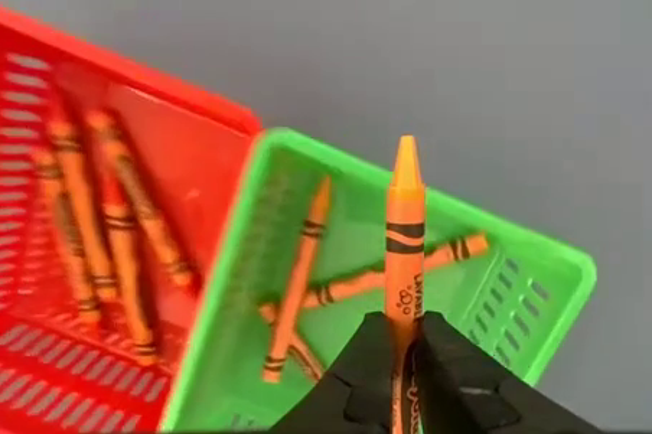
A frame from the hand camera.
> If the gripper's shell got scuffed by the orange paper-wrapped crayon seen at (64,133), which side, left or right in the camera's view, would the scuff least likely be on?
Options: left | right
right
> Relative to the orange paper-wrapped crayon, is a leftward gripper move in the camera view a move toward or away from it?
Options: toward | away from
toward
